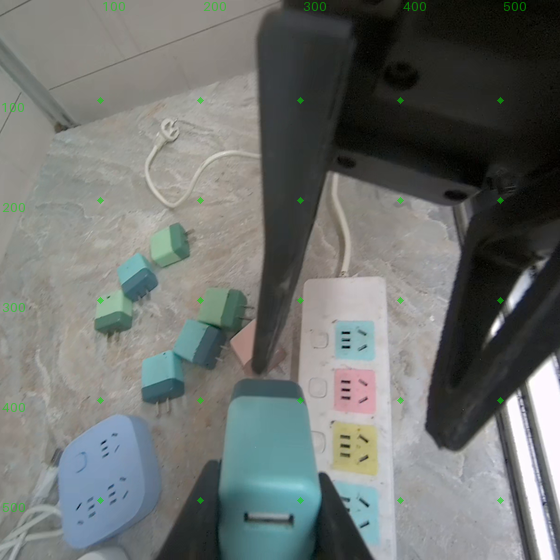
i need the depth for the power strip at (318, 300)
31.0 centimetres
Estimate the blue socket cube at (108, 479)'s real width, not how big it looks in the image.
10.8 centimetres
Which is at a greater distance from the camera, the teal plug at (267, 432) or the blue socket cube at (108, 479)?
the blue socket cube
